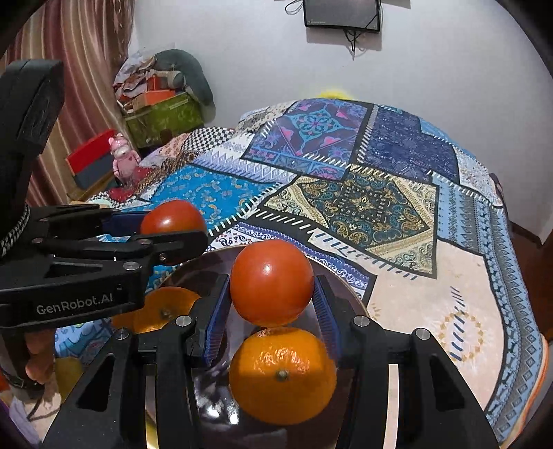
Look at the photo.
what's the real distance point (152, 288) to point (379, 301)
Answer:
0.227 m.
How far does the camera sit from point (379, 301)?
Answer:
0.176 m.
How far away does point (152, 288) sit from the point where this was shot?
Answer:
0.193 m.
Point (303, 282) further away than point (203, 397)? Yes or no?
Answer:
No.
